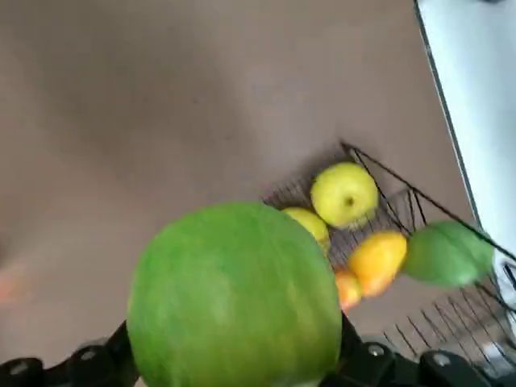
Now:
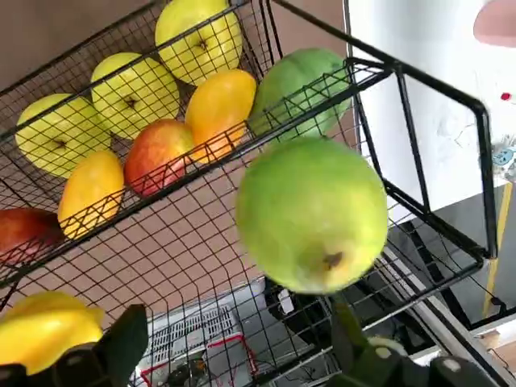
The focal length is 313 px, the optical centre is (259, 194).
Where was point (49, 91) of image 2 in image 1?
hidden
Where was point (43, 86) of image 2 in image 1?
hidden
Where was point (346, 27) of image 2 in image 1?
[458, 159]
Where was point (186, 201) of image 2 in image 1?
hidden
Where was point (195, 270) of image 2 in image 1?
hidden
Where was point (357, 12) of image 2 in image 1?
[467, 148]
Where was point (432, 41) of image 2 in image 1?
out of view
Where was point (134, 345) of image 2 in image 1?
on the gripper
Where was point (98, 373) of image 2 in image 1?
on the gripper
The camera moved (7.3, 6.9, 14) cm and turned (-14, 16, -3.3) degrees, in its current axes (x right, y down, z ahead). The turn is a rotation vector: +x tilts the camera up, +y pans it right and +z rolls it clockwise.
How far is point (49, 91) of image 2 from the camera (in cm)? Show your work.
Match in image 1: hidden, so can't triangulate
Depth by eye ≈ 43.4 cm
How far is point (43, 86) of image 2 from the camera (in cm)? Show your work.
Match in image 1: hidden, so can't triangulate
Depth by eye ≈ 43.0 cm
